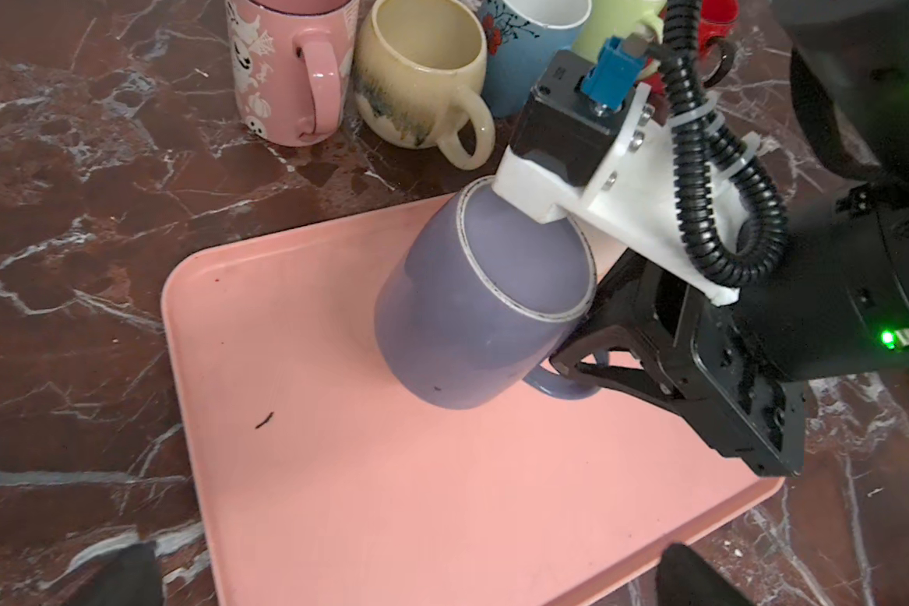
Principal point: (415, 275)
Find the screwed white bracket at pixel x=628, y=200 in the camera frame (x right, y up, z backward) and report its coordinates in inches.
[2.9, 1.0, -7.1]
Quick one: the cream mug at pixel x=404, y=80 relative to the gripper fingertips, in inches, axes x right, y up, z backward?
[-0.2, 7.1, -10.7]
